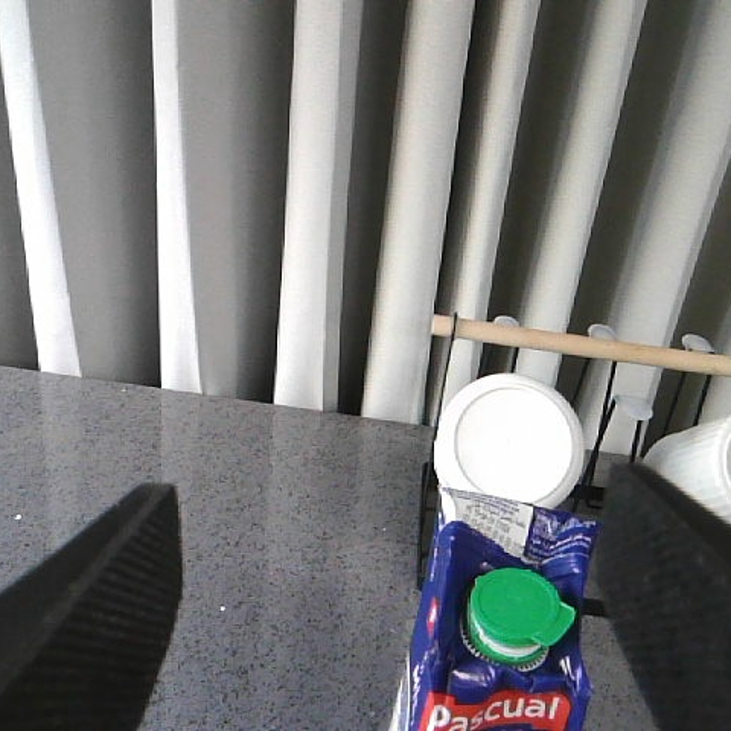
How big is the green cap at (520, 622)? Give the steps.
Real size ~ 3.2 cm
Edge pixels: (477, 579), (546, 648)
Size in the image = sqrt((546 - 477)**2 + (648 - 579)**2) = 98 px
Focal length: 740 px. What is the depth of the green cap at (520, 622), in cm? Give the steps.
Depth = focal length * real size / size in the image = 740 * 3.2 / 98 = 24.2 cm
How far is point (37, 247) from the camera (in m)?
0.640
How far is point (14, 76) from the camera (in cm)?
57.8
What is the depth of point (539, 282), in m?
0.605
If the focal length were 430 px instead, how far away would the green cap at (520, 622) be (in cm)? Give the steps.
Depth = focal length * real size / size in the image = 430 * 3.2 / 98 = 14.0 cm
